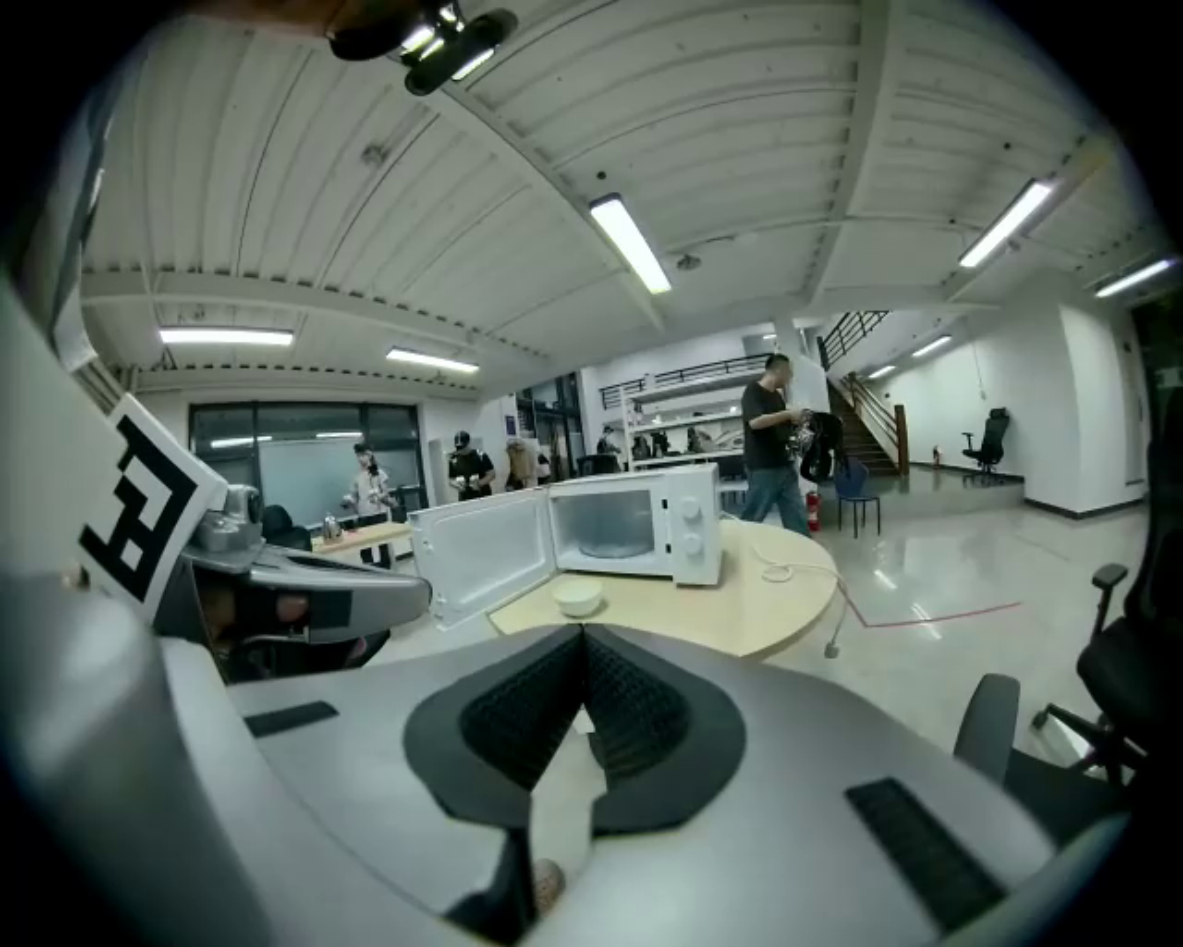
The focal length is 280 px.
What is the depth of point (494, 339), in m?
3.275
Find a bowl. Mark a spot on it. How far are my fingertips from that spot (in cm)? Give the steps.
Where the fingertips would meet: pixel (569, 620), depth ≈ 10.7 cm
Bowl: pixel (581, 602), depth ≈ 52.4 cm
Forward = object depth - fingertip depth = 52.4 - 10.7 = 41.7 cm
Right of the fingertips ≈ -0.4 cm
Down from the fingertips ≈ 16.8 cm
Straight-line distance = sqrt(forward^2 + right^2 + down^2) = sqrt(41.7^2 + (-0.4)^2 + 16.8^2) = 45.0 cm
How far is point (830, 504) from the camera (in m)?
2.859
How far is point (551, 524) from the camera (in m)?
0.775
